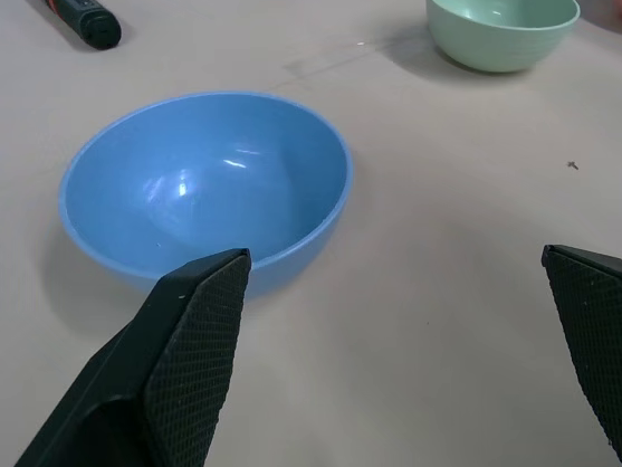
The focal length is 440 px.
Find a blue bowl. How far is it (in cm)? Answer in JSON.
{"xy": [206, 182], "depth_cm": 27.0}
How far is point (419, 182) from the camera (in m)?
0.296
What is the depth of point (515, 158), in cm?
32.0
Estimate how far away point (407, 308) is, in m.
0.228
